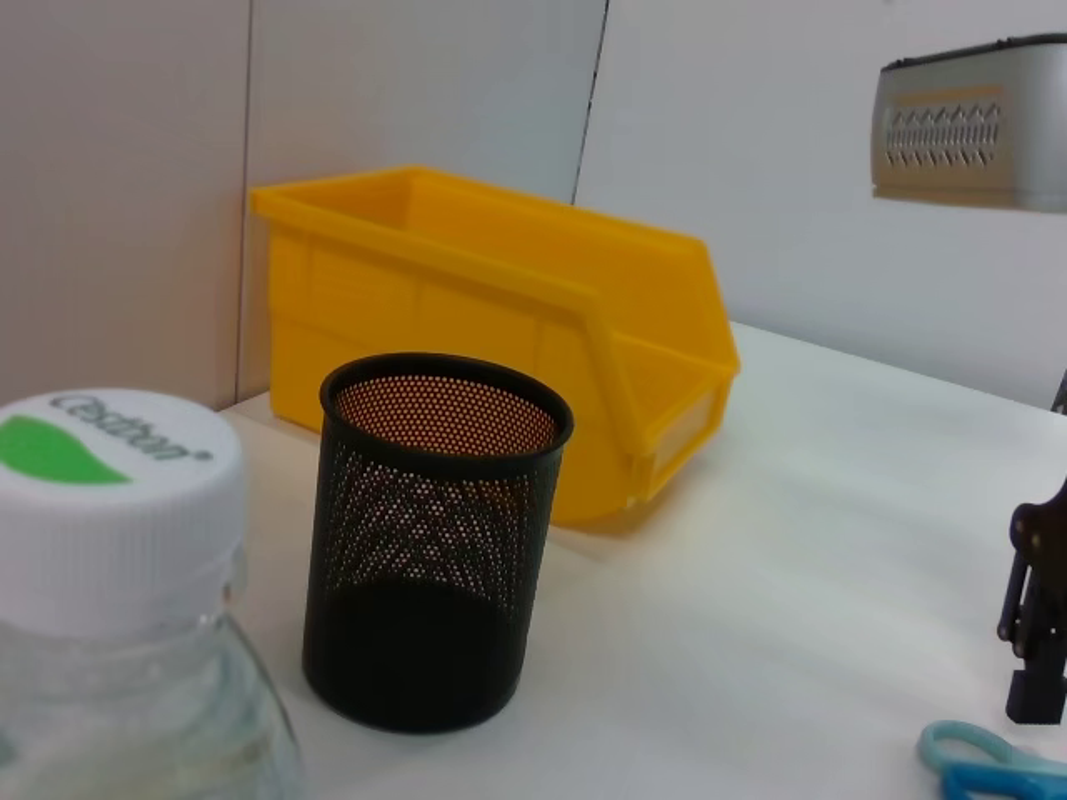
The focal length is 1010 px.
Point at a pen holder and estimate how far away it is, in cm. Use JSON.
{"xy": [445, 559], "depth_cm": 31.2}
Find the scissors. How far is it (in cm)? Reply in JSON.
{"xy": [1012, 774], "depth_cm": 34.5}
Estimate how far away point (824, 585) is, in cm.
45.7
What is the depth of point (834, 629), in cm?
42.7
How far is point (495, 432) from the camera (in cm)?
36.5
